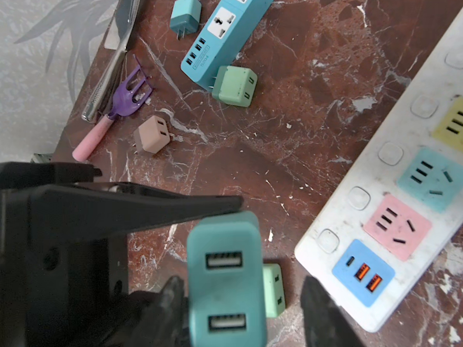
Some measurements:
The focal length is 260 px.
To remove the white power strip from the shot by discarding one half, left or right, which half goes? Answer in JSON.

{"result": "right"}

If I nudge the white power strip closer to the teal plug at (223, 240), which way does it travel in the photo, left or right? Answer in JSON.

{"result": "left"}

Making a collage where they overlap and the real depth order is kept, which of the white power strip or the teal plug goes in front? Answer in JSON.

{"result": "the teal plug"}

